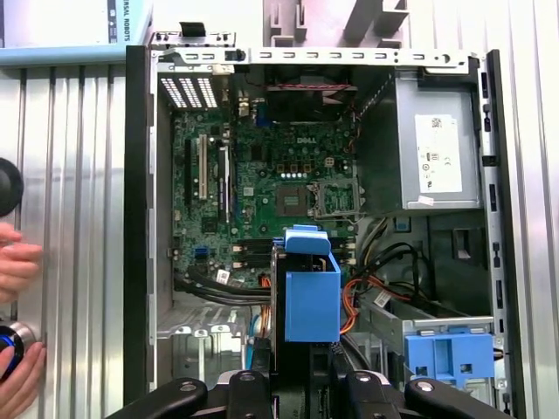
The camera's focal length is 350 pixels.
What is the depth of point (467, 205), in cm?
33.7
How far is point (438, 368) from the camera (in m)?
0.315
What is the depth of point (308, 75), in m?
0.336
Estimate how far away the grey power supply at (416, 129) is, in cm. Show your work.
Real span ≈ 13.8 cm
Edges: (412, 74), (422, 211)
Span in pixels = √((422 − 412)² + (211 − 74)²) = 137 px
Depth = focal length × real span ÷ span in pixels = 350 × 13.8 ÷ 137 = 35.3 cm
